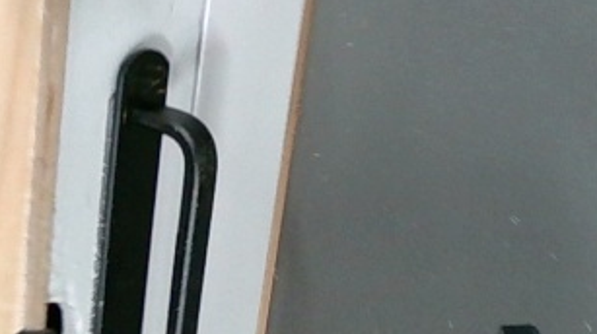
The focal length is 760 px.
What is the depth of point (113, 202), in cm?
27.2
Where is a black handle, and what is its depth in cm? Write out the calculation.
Location: (139, 123)
Edges: (96, 292), (199, 300)
Apparent span = √((199 − 96)² + (300 − 292)²) = 103 px
Actual span ≈ 3.8 cm
Distance = focal length × actual span ÷ apparent span = 760 × 3.8 ÷ 103 = 28.0 cm
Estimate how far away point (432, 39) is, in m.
0.40
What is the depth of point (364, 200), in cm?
42.1
